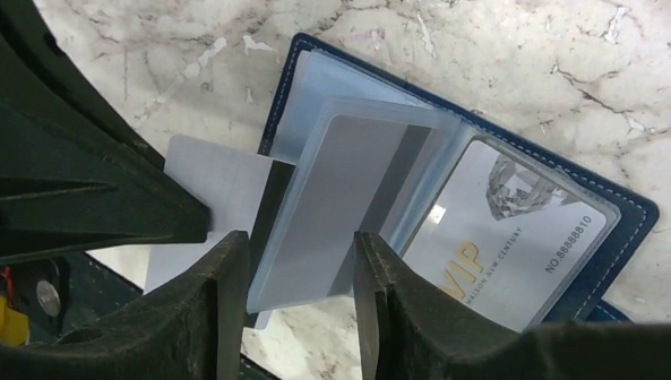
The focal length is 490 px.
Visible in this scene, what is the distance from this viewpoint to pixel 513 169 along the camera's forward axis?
17.9cm

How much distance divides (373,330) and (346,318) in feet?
0.486

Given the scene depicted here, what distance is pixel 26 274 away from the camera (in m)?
0.385

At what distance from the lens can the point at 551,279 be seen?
0.589 feet

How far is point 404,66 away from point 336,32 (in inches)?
1.40

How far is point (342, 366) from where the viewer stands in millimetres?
254

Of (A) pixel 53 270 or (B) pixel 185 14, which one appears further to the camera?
(A) pixel 53 270

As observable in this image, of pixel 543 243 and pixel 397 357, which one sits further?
pixel 543 243

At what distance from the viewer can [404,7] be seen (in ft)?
0.649

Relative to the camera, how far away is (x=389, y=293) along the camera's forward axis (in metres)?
0.095

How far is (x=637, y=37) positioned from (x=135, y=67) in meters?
0.251

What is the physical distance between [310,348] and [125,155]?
0.498 ft

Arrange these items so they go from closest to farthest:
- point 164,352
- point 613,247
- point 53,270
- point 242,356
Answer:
point 164,352, point 613,247, point 242,356, point 53,270

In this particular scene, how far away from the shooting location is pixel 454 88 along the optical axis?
0.195 metres

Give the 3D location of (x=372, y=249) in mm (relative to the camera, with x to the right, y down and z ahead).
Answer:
(9, 15, 124)

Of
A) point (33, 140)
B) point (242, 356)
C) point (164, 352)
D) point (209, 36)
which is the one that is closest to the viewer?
point (164, 352)

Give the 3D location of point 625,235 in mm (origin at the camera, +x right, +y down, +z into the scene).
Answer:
(101, 16, 173)

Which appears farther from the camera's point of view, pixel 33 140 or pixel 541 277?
pixel 541 277

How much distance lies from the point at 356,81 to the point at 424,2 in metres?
0.041

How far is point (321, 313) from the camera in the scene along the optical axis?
253mm

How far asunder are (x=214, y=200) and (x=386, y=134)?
0.219ft

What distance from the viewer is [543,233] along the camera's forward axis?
0.178 metres

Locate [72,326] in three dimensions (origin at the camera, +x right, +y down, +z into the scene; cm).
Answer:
(-20.6, 10.7, 38.0)
